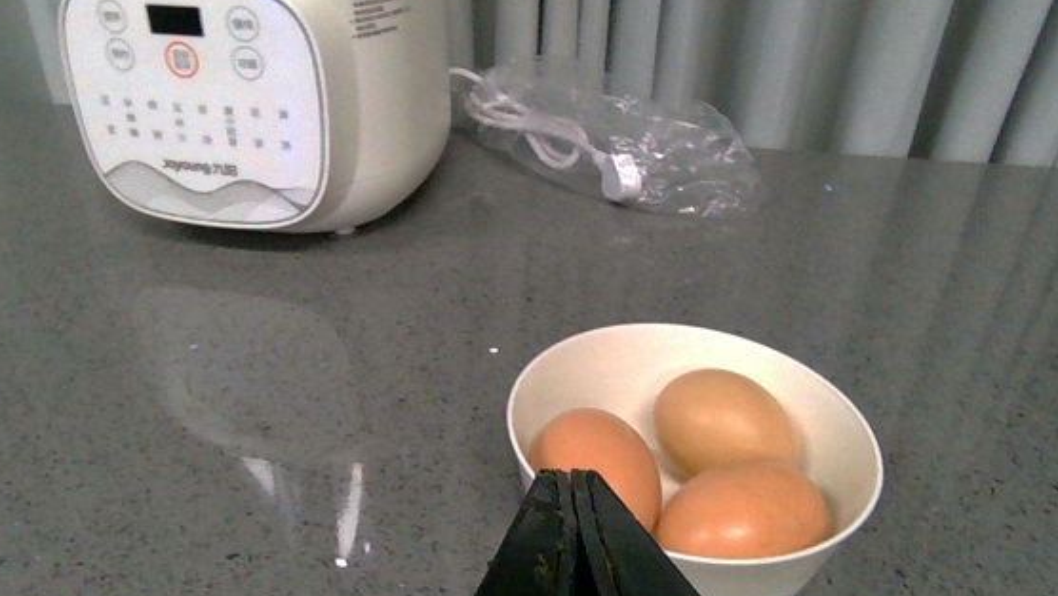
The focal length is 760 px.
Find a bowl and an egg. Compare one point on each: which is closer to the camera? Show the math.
Bowl: at (615, 368), depth ≈ 29.5 cm
Egg: at (587, 437), depth ≈ 24.8 cm
Compare the depths: 24.8 < 29.5
Closer to the camera: egg
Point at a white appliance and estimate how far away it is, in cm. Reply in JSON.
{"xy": [252, 8], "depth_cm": 36.3}
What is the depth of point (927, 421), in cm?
32.6
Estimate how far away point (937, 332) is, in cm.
39.0
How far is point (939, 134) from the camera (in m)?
0.634
